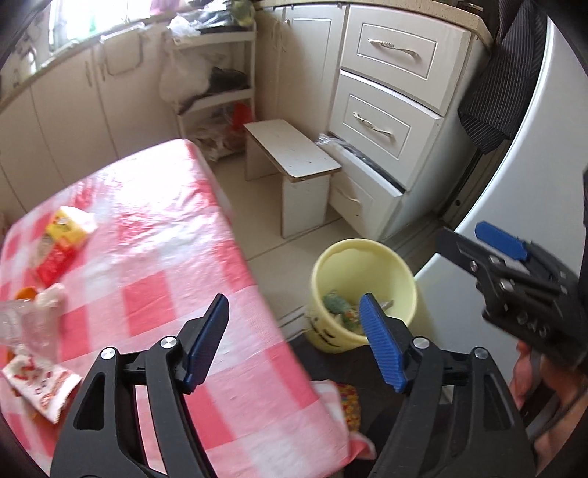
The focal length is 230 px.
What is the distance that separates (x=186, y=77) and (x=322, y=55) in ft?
1.597

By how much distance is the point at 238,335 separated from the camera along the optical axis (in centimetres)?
16.6

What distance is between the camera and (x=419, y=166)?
1.500 ft

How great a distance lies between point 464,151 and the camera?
1.876ft

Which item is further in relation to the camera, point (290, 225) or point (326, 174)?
point (290, 225)

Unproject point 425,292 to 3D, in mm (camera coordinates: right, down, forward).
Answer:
(270, 108, 398)

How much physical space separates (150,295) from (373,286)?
19.05 inches

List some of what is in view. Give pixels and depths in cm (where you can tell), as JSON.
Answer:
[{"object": "yellow-red box", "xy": [64, 245]}, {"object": "cloth", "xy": [165, 239], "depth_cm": 21.8}, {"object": "printed wrapper", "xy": [40, 384]}, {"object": "clear plastic bottle", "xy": [28, 327]}]

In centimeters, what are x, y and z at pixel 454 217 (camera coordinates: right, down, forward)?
(76.1, -10.3, 87.2)

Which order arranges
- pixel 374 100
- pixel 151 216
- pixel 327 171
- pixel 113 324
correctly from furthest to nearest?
pixel 327 171, pixel 374 100, pixel 151 216, pixel 113 324

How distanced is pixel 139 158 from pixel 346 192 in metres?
0.559

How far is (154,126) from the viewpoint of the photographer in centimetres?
85.4

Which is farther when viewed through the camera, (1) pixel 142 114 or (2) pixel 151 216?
(1) pixel 142 114

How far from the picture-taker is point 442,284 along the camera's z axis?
1.161 feet

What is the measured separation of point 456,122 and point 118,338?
703mm

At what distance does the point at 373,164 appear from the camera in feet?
1.881

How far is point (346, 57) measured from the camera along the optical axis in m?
0.454

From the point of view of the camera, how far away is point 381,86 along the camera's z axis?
428mm
